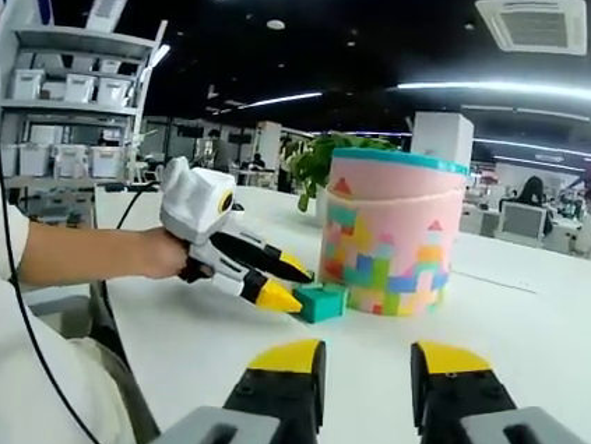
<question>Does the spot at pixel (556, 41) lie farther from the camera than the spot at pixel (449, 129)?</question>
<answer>No.</answer>
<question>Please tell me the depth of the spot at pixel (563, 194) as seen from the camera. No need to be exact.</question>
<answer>3.8 meters.</answer>
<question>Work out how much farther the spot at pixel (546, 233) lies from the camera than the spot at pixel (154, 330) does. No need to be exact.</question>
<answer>1.7 meters.</answer>
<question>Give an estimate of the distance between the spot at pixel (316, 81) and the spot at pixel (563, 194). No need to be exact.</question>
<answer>5.1 meters.</answer>
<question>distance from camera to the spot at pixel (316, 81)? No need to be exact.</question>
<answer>4.7 meters.</answer>
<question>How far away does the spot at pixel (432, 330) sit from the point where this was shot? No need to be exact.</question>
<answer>0.3 meters.</answer>
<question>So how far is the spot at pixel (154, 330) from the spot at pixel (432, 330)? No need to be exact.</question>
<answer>0.3 meters.</answer>
